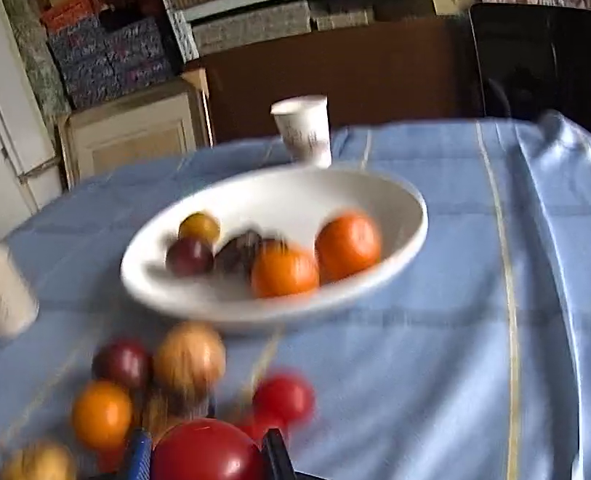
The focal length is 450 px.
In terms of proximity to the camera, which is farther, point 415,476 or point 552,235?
point 552,235

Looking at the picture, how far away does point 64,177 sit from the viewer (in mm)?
1679

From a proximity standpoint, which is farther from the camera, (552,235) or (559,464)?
(552,235)

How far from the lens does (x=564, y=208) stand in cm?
37.9

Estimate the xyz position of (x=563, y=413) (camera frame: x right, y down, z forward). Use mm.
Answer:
(144, 79, 191)

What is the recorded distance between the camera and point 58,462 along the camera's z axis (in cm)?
18.6

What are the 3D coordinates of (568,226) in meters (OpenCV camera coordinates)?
(0.247, -0.024, 0.351)

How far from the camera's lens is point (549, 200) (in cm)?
39.8

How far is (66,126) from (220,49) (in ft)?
2.261

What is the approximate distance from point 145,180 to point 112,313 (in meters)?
0.389

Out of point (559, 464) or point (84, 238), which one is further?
point (84, 238)

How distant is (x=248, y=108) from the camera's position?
4.674 ft

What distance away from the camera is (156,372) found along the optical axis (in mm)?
249

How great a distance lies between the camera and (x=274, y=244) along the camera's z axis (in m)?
0.321

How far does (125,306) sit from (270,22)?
4.085 feet

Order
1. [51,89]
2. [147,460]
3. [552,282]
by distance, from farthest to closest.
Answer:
[51,89], [552,282], [147,460]

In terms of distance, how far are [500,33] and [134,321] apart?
3.863 ft

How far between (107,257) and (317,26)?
1.150 m

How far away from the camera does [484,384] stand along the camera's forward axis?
22.4 cm

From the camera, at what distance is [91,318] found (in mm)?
357

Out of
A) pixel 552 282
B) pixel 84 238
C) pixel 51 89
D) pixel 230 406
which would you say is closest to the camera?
pixel 230 406

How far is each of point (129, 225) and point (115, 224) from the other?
0.099ft

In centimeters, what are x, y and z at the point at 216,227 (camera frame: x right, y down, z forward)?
(-7.2, -1.2, 40.5)
